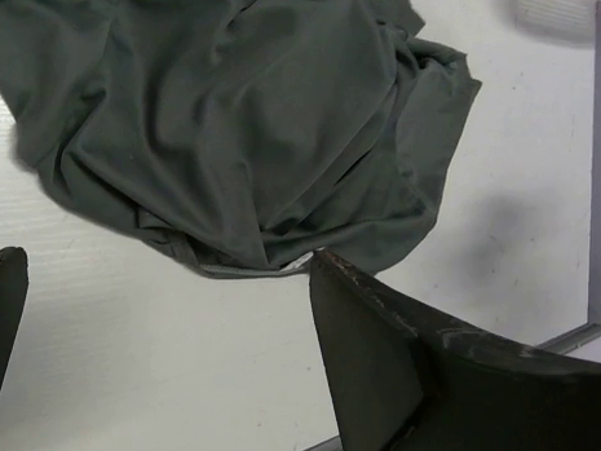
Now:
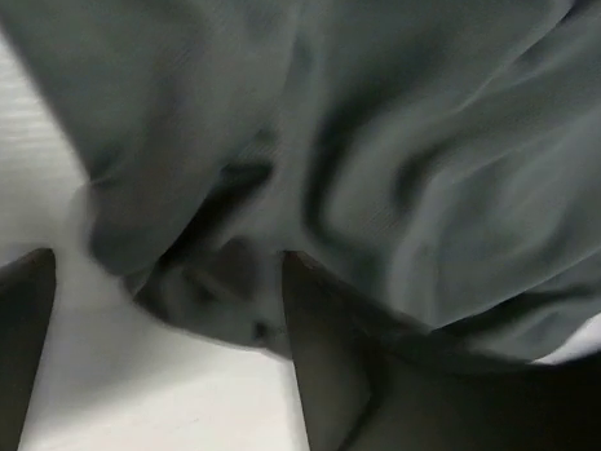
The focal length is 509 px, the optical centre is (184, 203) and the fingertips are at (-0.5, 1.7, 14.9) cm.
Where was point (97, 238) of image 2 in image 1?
[19, 146]
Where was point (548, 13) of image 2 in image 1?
[230, 7]
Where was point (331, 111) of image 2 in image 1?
[148, 75]
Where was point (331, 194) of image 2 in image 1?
[157, 123]
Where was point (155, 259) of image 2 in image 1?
[53, 151]
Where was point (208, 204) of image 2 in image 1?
[78, 119]
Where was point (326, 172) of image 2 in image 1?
[152, 110]
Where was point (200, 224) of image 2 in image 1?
[75, 129]
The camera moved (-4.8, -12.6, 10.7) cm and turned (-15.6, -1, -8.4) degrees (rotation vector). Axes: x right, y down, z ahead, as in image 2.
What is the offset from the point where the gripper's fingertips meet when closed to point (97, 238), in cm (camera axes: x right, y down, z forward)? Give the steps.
Match in image 1: (19, 146)
Lens distortion: small
Corrected for the turn = (19, 146) rotated by (15.6, 1, 8.4) degrees = (38, -27)
Parallax in y = -27 - 238 = -265 px
Pixels from centre = -27 - 203 = -230 px
Depth = (focal length * move down - pixels from centre * move ahead) / parallax = (509 * (-12.6) - (-230) * 10.7) / (-265) = (-6413.4 - (-2461)) / (-265) = -3952.4 / (-265) = 14.9 cm
Right of the camera = (x - centre x) * depth / focal length = (97 - 184) * 14.9 / 509 = -2.5 cm
Down from the camera = (y - centre y) * depth / focal length = (238 - 203) * 14.9 / 509 = 1.0 cm
Offset = (right, down, depth) - fingertips = (-2.5, 1.0, 14.9) - (-0.5, 1.7, 14.9) = (-2.0, -0.7, 0.0) cm
Between the fingers? maybe
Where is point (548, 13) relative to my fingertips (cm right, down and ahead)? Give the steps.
Match in image 1: (230, 7)
Lens distortion: small
Corrected for the turn = (230, 7) rotated by (15.6, 1, 8.4) degrees = (291, -164)
Parallax in x = 291 - 548 = -257 px
Pixels from centre = 291 - 184 = 107 px
Depth = (focal length * move right - pixels from centre * move ahead) / parallax = (509 * (-4.8) - 107 * 10.7) / (-257) = (-2443.2 - 1144.9) / (-257) = -3588.1 / (-257) = 14.0 cm
Right of the camera ≈ 10.2 cm
Down from the camera ≈ -5.3 cm
Offset = (right, down, depth) - fingertips = (10.2, -5.3, 14.0) - (-0.5, 1.7, 14.9) = (10.7, -7.0, -0.9) cm
Between the fingers? no
